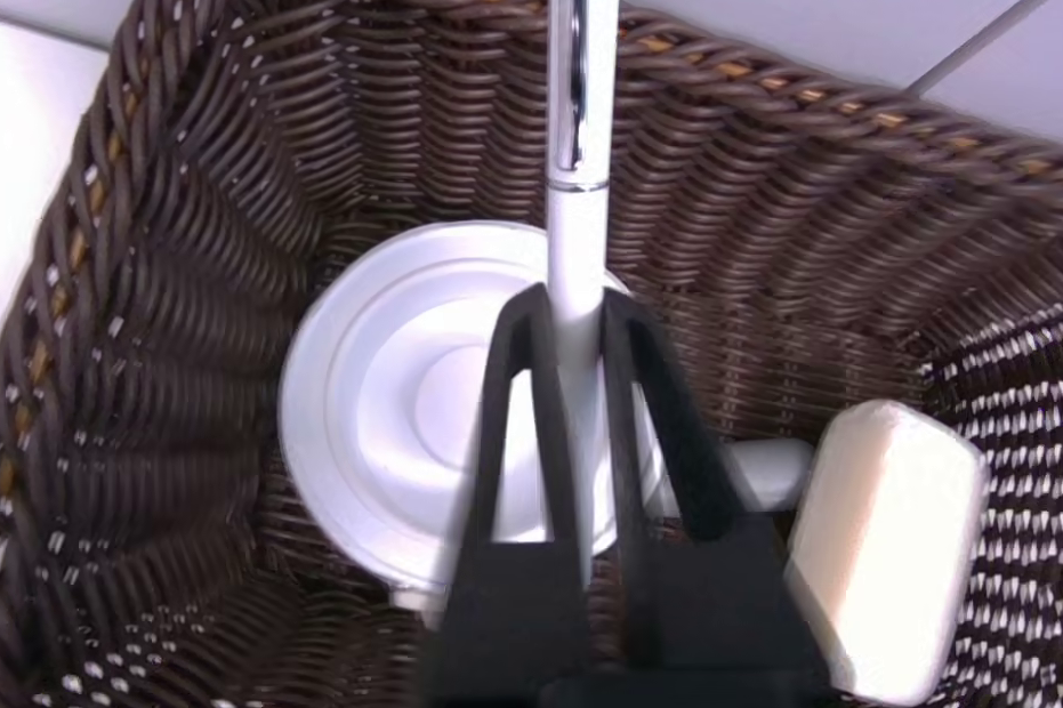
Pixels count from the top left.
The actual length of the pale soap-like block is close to 8.5 cm.
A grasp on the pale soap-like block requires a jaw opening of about 5.5 cm.
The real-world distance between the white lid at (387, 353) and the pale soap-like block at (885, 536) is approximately 15.9 cm.
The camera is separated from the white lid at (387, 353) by 22.2 cm.
